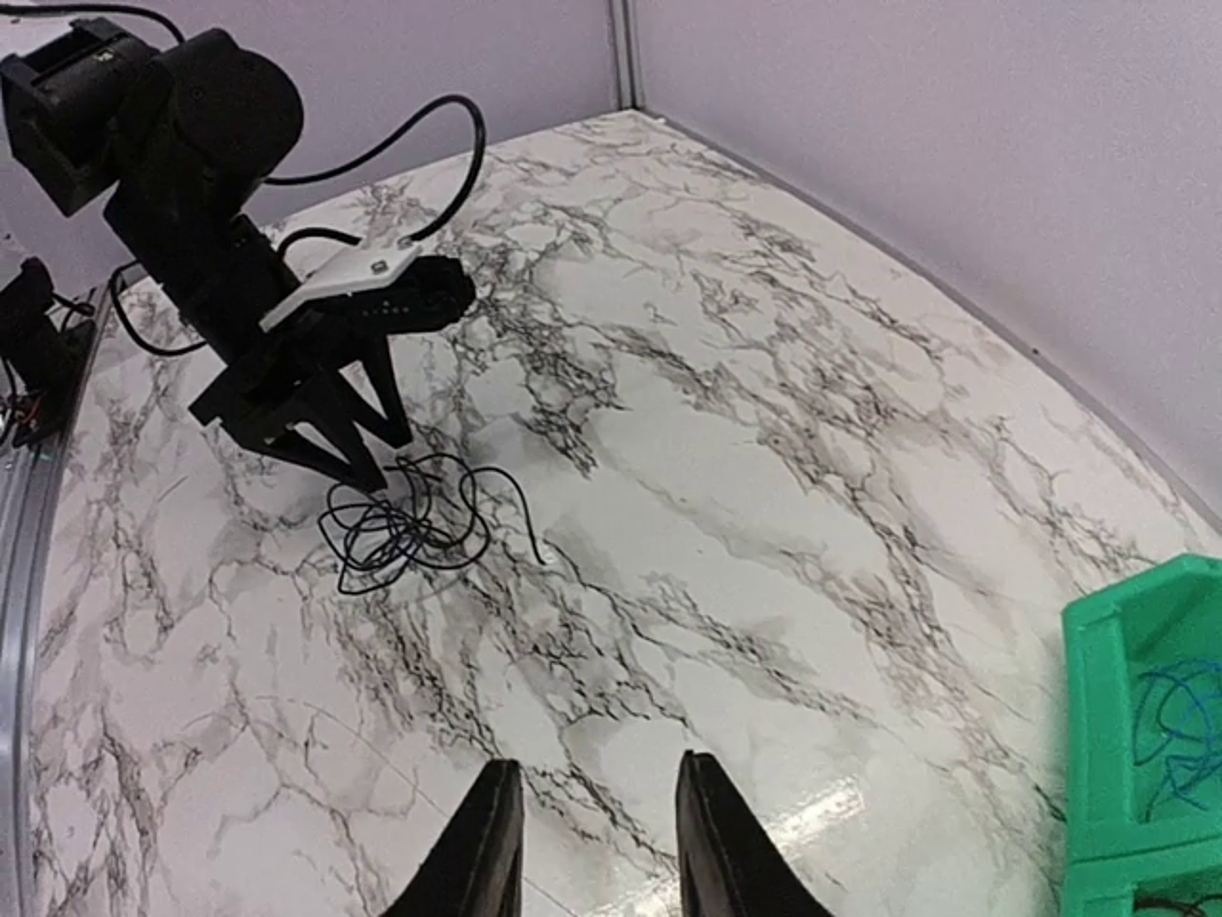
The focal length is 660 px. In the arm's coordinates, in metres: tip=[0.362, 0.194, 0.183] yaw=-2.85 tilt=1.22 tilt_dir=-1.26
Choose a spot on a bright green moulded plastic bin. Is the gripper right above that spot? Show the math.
Bright green moulded plastic bin: at (1156, 619)
Where the gripper would land: (630, 894)
Error right in the image: about 0.245 m
Error up in the image: about 0.064 m
Image right, in the arm's axes = (cos(yaw), sin(yaw)) = (cos(-2.85), sin(-2.85)) = (-0.958, -0.287)
Image up, in the arm's axes = (-sin(yaw), cos(yaw)) = (0.287, -0.958)
Move = error right * image right + error up * image up = 0.245 * (-0.958, -0.287) + 0.064 * (0.287, -0.958) = (-0.216, -0.132) m
Goal = tip + move = (0.362, 0.194) + (-0.216, -0.132) = (0.146, 0.062) m
Distance to move = sqrt((-0.216)^2 + (-0.132)^2) = 0.253 m
Lined up (within 0.02 m)? 0.253 >= 0.02, so no
